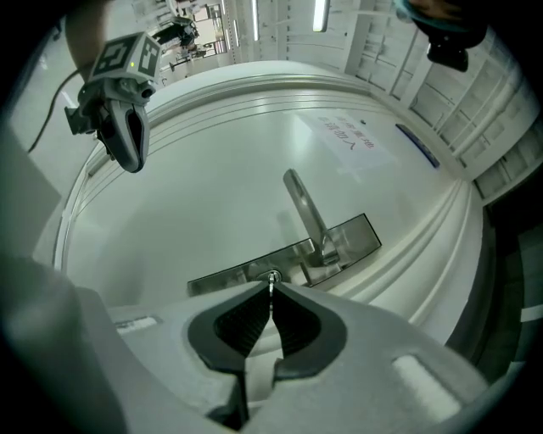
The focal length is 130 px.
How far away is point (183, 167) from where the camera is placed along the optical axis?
277 millimetres

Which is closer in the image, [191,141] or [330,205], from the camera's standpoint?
[330,205]

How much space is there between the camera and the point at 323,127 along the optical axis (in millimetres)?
334

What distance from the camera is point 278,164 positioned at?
26.6 cm

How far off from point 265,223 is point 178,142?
402 millimetres

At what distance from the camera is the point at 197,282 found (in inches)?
6.71

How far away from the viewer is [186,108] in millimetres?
435

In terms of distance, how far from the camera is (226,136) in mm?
320

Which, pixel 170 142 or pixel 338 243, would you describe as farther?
pixel 170 142

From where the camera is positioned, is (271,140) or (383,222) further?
(271,140)

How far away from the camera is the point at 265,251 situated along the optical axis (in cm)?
19.3

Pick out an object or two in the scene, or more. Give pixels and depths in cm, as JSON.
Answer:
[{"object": "round keyhole", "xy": [272, 277], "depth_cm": 16.8}, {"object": "handle", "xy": [305, 208], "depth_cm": 15.2}, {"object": "lock plate", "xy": [339, 241], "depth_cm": 19.2}]

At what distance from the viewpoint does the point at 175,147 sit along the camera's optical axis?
0.317 m

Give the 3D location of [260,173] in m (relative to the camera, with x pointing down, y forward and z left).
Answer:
(-0.090, 0.257, 0.026)

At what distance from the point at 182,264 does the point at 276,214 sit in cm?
18.2

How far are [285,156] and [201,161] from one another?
20.5cm

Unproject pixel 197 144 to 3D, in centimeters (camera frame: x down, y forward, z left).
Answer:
(-21.0, 31.3, 21.8)

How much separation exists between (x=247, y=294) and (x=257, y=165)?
24.8cm
